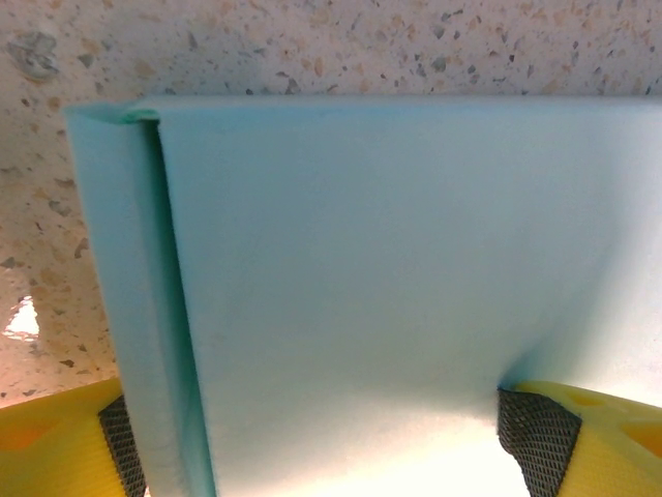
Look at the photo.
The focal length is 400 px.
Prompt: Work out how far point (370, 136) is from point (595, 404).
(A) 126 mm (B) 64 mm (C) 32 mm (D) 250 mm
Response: (B) 64 mm

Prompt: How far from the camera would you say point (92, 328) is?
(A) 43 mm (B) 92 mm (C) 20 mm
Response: (B) 92 mm

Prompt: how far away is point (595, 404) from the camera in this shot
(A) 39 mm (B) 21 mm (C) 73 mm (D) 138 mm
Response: (C) 73 mm

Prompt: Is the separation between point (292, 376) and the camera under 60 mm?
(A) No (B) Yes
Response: (A) No

